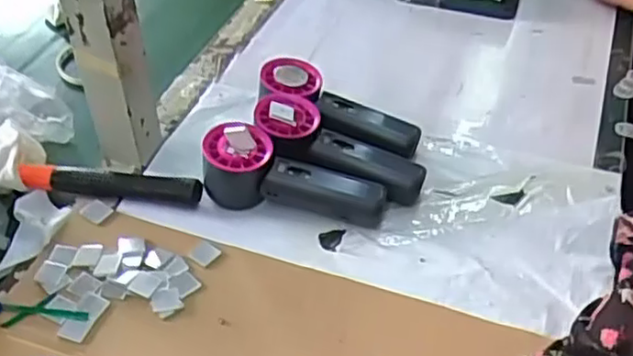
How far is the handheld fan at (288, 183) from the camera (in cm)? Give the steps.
Edges: (202, 165), (383, 188)
Actual span ≈ 15.3 cm
Span in the image = √((383 - 202)² + (188 - 165)²) = 182 px
Focal length ≈ 680 px
Distance from the camera = focal length × actual span / span in the image = 680 × 15.3 / 182 = 57.2 cm
